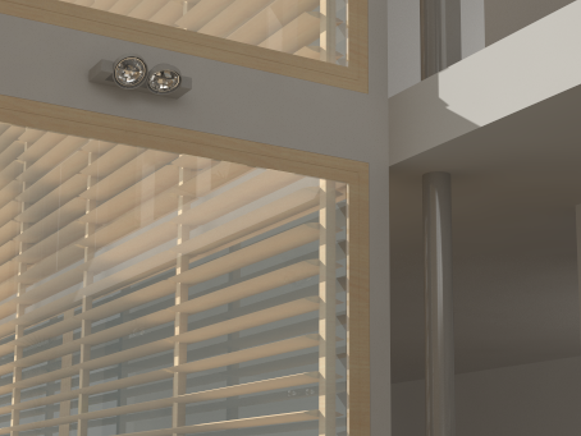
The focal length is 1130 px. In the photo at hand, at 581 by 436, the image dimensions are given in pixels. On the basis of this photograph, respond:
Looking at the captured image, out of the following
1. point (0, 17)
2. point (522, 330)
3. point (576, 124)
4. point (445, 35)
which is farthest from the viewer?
point (522, 330)

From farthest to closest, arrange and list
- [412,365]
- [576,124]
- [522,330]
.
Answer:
[412,365] → [522,330] → [576,124]

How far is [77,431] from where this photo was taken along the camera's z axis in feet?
12.7

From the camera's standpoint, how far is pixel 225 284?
14.1 ft

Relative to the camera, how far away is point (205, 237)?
4292 mm

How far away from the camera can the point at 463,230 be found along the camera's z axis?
5.89 meters

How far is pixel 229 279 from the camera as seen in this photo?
430cm

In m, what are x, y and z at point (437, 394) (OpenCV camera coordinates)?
(0.60, 0.72, 4.64)

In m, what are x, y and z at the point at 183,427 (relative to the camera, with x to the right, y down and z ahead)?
(-0.39, 0.76, 4.07)

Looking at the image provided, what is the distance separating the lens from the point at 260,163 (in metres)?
4.49

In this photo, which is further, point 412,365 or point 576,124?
point 412,365

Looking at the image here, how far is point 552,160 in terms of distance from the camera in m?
4.73

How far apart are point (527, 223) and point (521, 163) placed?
3.35 feet

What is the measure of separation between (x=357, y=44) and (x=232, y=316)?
1.34 m

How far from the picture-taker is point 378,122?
4.83 m

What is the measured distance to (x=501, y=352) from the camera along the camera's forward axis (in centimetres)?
1024

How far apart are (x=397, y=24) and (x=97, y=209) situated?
5290 mm

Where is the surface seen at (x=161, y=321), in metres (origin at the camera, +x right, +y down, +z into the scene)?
(-0.47, 0.38, 4.12)

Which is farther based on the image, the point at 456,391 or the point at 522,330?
the point at 456,391

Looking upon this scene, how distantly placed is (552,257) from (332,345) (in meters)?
2.41

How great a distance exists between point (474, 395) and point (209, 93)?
7839 millimetres

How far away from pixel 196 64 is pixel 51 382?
137 centimetres
